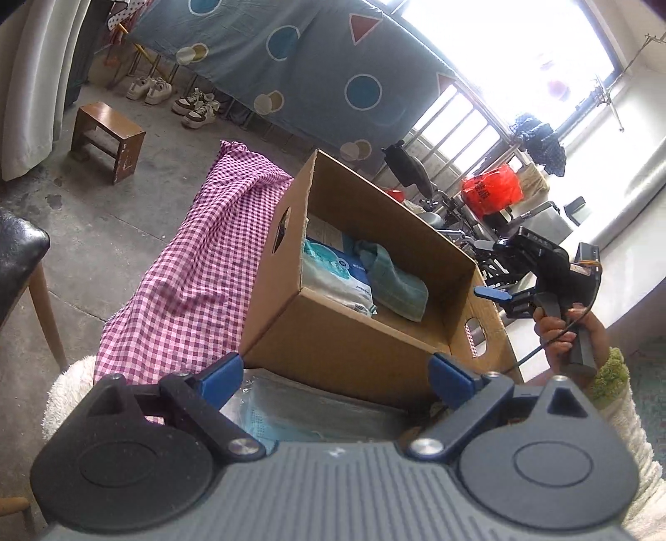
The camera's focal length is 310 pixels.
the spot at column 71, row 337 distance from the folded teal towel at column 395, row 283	72.3cm.
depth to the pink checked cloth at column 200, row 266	31.3cm.
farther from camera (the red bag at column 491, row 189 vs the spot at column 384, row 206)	The red bag at column 491, row 189.
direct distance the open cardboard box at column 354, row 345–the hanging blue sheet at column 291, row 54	169.1cm.
